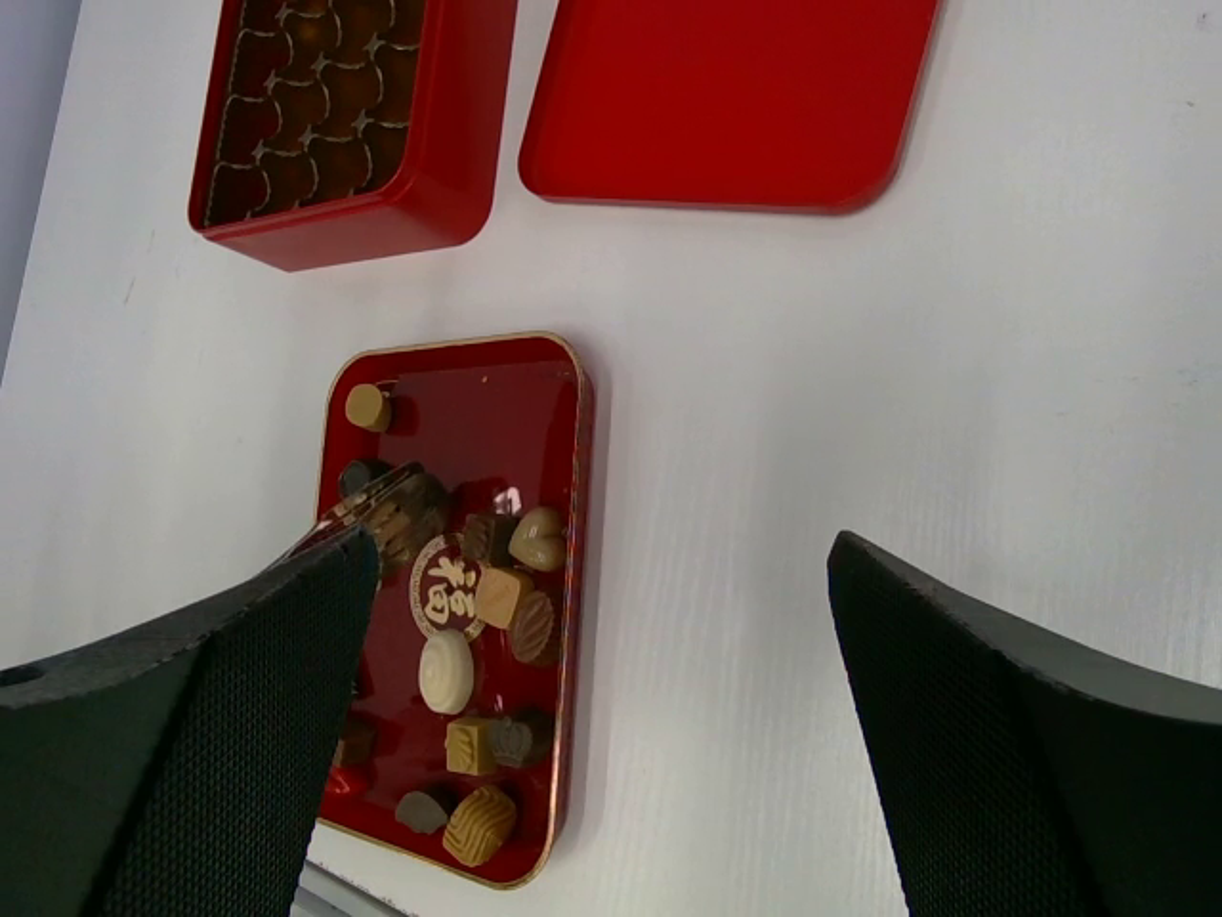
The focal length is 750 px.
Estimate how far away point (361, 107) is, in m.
0.388
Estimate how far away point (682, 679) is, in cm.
30.1
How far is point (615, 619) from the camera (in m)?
0.321
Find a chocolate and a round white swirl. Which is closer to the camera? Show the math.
Chocolate: at (482, 822), depth ≈ 31.0 cm
Round white swirl: at (447, 667), depth ≈ 34.6 cm
Compare the depths: 31.0 < 34.6
Closer to the camera: chocolate
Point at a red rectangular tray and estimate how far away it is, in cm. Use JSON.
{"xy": [434, 205], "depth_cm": 36.6}
